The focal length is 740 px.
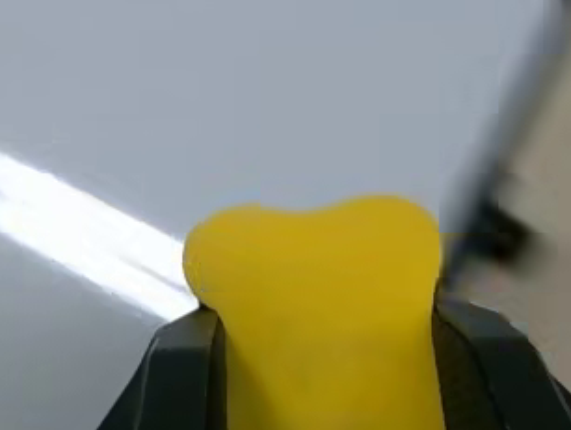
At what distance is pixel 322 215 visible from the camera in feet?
0.339

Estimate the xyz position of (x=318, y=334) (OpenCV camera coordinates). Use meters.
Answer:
(0.004, 0.015, 0.095)

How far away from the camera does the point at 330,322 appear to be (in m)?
0.095

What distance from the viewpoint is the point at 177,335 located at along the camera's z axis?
8.8 centimetres

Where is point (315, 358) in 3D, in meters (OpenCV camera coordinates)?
(0.004, 0.018, 0.093)

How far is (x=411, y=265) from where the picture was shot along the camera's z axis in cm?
10.0

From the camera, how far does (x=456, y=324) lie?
0.089m

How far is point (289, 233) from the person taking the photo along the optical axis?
0.335 feet

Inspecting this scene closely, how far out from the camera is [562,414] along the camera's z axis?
0.230 ft

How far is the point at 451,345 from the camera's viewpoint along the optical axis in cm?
8.8

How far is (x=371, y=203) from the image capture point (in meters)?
0.105
